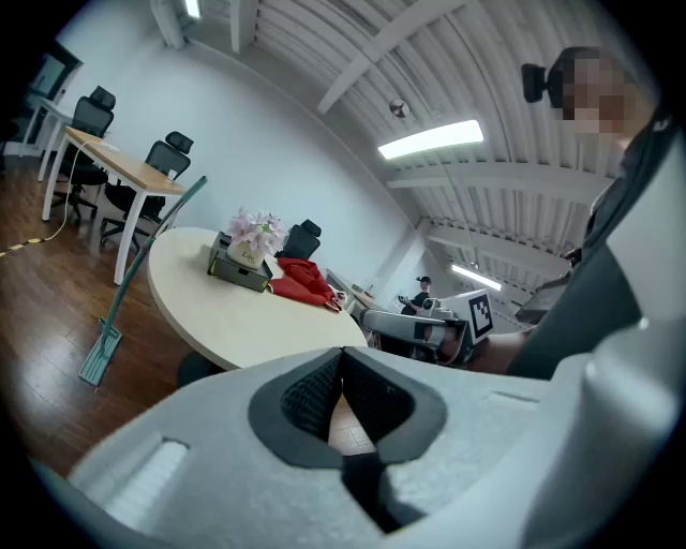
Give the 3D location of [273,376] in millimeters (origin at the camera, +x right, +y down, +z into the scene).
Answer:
(-33, 50, 67)

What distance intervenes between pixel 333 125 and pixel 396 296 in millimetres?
3534

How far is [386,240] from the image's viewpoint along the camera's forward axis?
3219mm

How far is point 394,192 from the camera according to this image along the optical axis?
286.7cm

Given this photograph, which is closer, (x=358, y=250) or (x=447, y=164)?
(x=447, y=164)

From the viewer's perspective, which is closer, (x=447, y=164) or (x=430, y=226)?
(x=447, y=164)

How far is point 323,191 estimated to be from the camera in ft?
7.852

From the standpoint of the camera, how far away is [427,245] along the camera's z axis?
3498 millimetres

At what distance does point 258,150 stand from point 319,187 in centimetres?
104.5

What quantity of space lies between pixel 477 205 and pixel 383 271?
86.09 inches

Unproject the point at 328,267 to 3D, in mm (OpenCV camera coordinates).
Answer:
(-262, -97, 2902)

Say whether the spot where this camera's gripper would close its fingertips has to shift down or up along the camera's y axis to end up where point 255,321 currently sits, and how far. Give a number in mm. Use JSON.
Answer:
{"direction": "down", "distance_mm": 74}

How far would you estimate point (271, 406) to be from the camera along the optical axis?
47 millimetres

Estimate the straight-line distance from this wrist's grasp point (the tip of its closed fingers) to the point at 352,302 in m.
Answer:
1.938

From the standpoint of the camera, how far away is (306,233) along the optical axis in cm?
243.3

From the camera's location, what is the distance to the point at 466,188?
1929mm

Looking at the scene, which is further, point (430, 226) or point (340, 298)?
point (430, 226)

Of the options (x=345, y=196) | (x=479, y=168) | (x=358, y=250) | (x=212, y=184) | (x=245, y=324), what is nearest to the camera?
(x=245, y=324)

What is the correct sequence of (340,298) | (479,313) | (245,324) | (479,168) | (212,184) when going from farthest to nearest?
(212,184) > (479,168) > (340,298) > (245,324) > (479,313)

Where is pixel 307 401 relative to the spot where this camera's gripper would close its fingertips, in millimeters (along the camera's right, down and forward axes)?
(-26, 12, -41)

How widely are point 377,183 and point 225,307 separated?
9.968ft

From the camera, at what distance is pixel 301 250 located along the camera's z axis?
7.966 ft

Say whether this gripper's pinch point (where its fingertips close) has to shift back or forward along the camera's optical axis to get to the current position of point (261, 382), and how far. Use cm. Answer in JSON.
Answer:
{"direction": "back", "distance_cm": 4.9}

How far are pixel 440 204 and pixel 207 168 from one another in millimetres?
3853

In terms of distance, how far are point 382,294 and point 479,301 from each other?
3229 mm

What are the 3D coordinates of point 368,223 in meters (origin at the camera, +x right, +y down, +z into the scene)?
(0.467, -0.920, 2.923)

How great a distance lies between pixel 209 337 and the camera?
244 millimetres
